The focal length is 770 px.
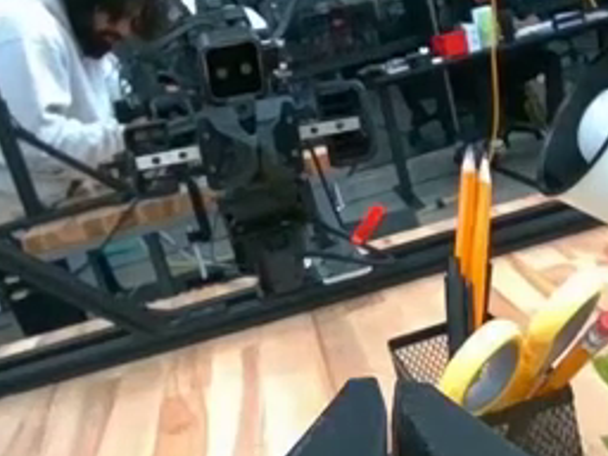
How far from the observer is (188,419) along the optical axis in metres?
0.60

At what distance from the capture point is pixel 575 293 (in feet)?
0.83

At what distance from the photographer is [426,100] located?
4.48 m

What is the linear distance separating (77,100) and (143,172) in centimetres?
150.8

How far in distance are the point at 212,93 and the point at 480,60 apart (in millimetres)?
4001

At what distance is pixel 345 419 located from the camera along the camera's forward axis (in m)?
0.09

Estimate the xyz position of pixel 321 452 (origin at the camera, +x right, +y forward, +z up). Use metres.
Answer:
(0.002, 0.079, -0.023)

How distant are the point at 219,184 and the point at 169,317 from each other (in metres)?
0.23

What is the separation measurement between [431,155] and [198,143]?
4.05 metres

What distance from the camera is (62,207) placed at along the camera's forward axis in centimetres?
193.1

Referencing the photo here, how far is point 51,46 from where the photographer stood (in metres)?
1.93

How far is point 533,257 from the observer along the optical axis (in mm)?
741

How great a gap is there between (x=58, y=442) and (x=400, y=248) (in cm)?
39.1

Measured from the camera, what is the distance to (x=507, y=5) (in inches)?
175.82

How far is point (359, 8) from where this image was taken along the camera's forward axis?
14.913 ft

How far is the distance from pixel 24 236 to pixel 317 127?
1.31 m

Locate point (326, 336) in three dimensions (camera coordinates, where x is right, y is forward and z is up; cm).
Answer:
(2.1, 68.7, -9.7)

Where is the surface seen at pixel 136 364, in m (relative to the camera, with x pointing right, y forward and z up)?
(-0.162, 0.748, -0.133)
